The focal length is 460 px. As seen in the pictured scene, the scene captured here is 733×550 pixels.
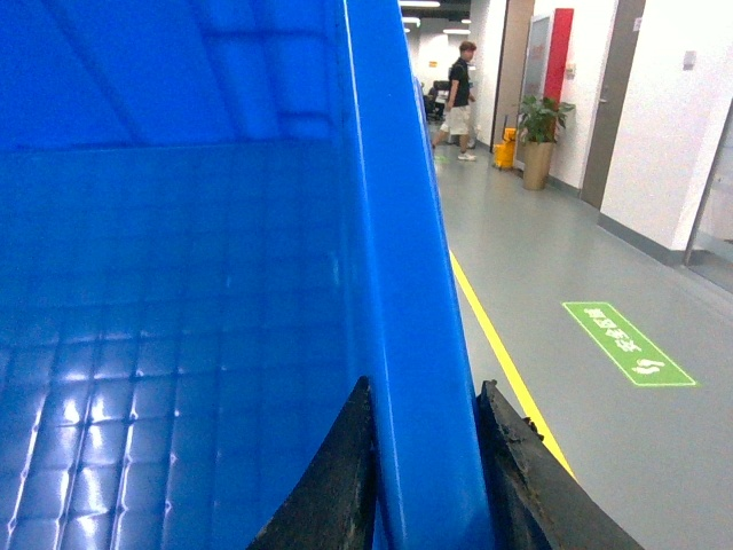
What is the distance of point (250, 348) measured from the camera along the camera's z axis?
0.775 feet

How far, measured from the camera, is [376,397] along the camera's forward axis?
80mm

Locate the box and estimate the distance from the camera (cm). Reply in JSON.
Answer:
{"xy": [171, 320], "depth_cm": 24.6}

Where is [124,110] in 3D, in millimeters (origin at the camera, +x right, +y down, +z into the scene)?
(-145, -102, 268)

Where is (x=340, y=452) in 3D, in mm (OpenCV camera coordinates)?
(-5, 26, 72)

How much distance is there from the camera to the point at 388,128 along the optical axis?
100mm

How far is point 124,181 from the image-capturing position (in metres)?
0.28

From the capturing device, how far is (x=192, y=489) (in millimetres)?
210

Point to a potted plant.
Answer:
(537, 136)

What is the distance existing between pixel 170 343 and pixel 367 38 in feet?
0.62

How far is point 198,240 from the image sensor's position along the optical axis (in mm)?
265

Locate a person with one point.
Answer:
(462,99)

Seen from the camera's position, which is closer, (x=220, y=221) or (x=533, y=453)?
(x=533, y=453)

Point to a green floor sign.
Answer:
[628,342]

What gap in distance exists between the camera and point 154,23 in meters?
0.22

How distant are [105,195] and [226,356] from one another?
13.2 centimetres

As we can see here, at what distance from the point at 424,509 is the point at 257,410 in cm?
16.8

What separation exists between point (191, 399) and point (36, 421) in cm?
7.7

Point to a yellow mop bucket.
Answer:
[504, 150]

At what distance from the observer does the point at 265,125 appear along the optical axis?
0.28 meters

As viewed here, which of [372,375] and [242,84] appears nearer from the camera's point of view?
[372,375]

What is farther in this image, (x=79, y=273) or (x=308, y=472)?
(x=79, y=273)
